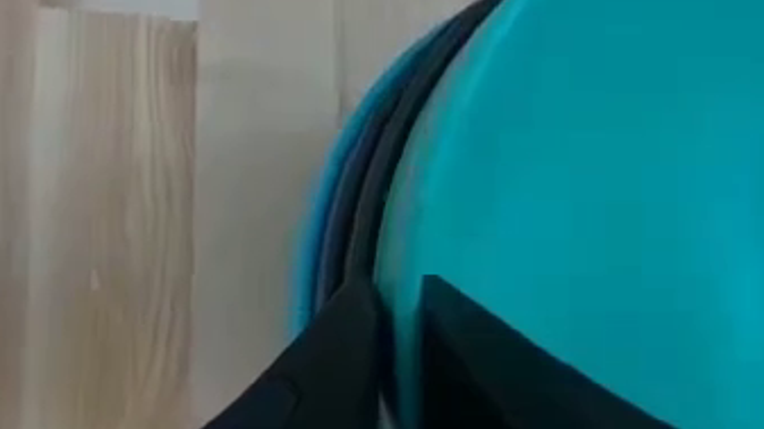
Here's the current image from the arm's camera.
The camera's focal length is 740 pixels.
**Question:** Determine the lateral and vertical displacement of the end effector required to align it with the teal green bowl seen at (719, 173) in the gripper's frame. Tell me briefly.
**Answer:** That's 73 millimetres to the right and 5 millimetres up.

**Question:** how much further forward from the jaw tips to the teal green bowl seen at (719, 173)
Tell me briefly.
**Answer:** Approx. 48 millimetres.

